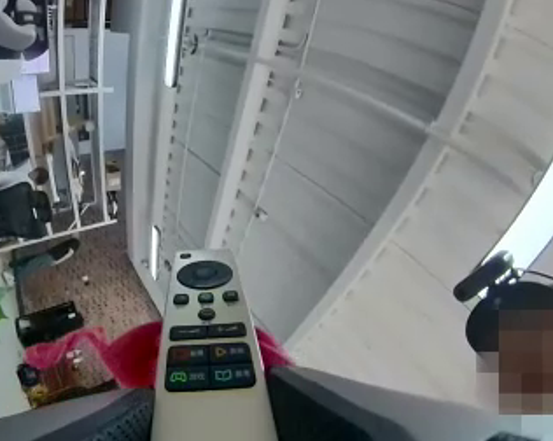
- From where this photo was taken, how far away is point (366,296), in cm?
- 212.7 cm
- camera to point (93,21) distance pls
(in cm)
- 202.5 cm
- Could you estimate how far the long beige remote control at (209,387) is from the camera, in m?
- 0.085 m
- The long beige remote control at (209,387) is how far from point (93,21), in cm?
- 346.7 cm
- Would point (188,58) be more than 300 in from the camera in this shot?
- no
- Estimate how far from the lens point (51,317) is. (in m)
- 3.150 m
